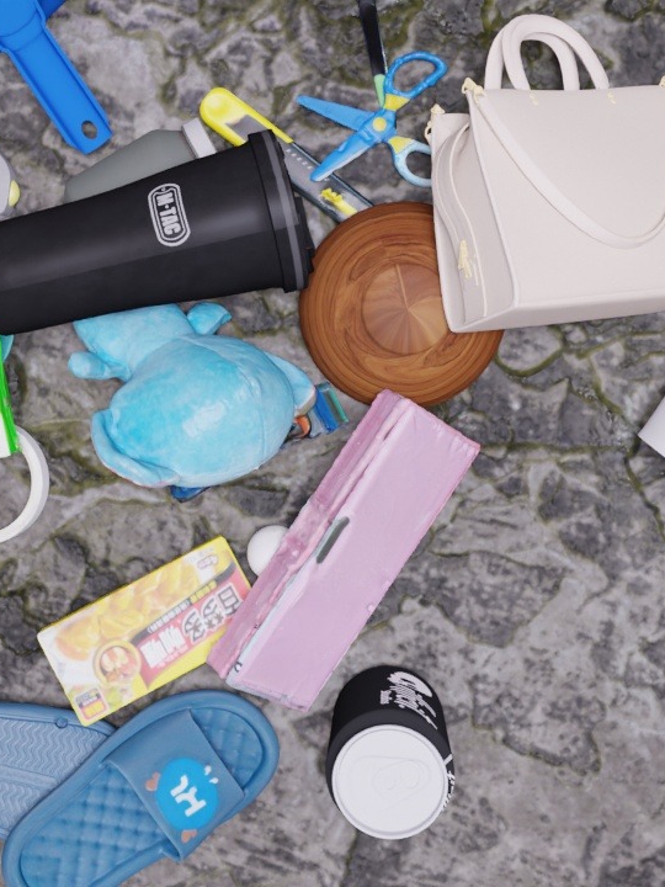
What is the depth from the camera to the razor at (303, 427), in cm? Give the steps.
Opposite edges: (169, 494), (339, 399)
Physical span across the view ~ 14.1 cm
Apparent span = sqrt((339 - 169)**2 + (494 - 399)**2) = 195 px
Focal length ~ 1130 px
Depth = focal length * physical span / apparent span = 1130 * 14.1 / 195 = 81.7 cm
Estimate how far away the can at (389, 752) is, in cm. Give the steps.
Opposite edges: (389, 665), (389, 839)
Physical span across the view ~ 11.7 cm
Apparent span = 839 - 665 = 174 px
Depth = focal length * physical span / apparent span = 1130 * 11.7 / 174 = 76.0 cm
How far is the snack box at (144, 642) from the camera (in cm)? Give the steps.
Opposite edges: (59, 682), (249, 581)
Physical span across the view ~ 15.5 cm
Apparent span = sqrt((249 - 59)**2 + (682 - 581)**2) = 215 px
Depth = focal length * physical span / apparent span = 1130 * 15.5 / 215 = 81.5 cm
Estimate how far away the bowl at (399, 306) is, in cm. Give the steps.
Opposite edges: (343, 221), (444, 402)
Physical span across the view ~ 14.2 cm
Apparent span = sqrt((444 - 343)**2 + (402 - 221)**2) = 207 px
Depth = focal length * physical span / apparent span = 1130 * 14.2 / 207 = 77.5 cm
